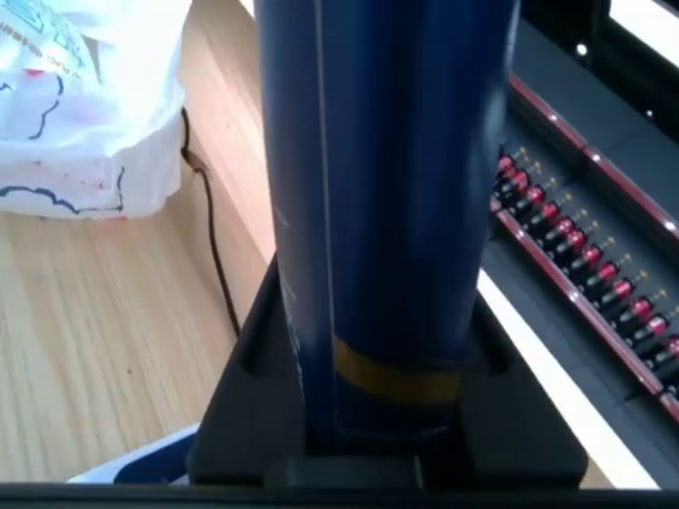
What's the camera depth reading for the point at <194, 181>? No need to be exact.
47 centimetres.
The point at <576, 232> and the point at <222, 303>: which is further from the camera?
The point at <576, 232>.
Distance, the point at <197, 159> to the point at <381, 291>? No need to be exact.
51 centimetres.
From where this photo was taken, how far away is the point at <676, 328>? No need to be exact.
164 centimetres.
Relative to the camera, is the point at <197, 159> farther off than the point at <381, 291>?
Yep.
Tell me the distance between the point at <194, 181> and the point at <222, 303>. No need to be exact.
17 centimetres.
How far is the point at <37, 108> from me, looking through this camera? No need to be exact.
19 centimetres.
